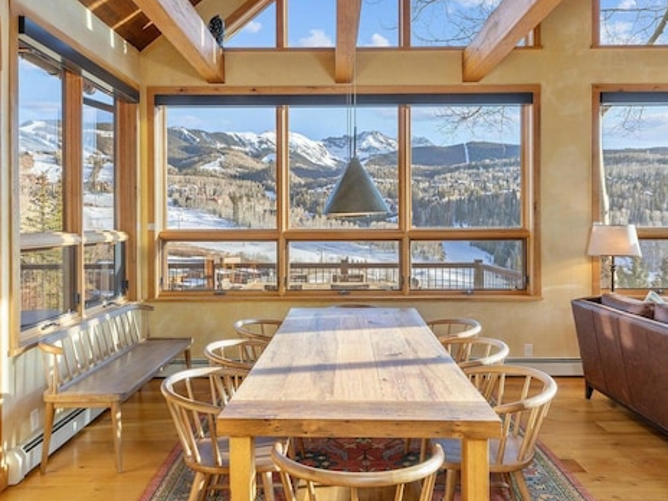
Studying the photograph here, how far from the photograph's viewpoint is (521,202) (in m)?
5.38

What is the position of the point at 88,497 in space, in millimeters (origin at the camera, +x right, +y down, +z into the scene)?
(-1275, 1282, 2945)

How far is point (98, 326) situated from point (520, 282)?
368 cm

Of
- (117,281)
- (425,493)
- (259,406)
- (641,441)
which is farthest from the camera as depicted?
(117,281)

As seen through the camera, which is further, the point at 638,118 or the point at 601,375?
the point at 638,118

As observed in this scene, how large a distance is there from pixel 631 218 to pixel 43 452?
5139 millimetres

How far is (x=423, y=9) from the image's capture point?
534cm

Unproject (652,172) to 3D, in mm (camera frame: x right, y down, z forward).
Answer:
(2974, -733, 5370)

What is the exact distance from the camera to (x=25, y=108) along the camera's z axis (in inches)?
133

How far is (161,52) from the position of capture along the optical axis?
16.9ft

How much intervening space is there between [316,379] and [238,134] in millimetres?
3454

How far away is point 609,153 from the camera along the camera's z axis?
5.36 meters

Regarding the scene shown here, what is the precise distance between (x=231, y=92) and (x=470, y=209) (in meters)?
2.47

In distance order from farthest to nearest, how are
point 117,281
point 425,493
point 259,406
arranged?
1. point 117,281
2. point 259,406
3. point 425,493

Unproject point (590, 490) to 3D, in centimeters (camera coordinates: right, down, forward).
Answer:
(135, 126, 302)

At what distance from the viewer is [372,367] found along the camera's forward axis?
8.57 feet

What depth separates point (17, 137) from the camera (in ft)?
10.4

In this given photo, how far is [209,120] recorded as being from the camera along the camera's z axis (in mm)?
5325

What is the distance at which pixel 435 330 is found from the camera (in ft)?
17.1

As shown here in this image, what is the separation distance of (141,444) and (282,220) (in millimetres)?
2378

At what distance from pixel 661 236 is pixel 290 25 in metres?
3.96

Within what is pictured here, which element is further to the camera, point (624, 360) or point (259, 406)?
point (624, 360)
